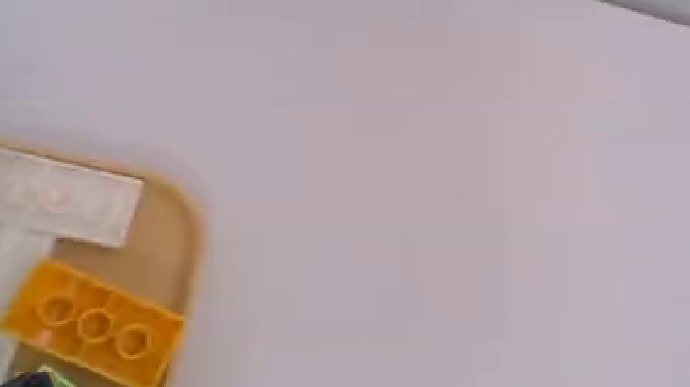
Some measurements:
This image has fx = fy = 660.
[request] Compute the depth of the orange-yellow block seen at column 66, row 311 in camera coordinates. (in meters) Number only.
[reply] 0.262
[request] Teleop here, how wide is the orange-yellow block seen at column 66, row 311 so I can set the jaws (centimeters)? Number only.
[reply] 3.1
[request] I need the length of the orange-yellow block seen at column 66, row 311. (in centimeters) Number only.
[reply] 6.4
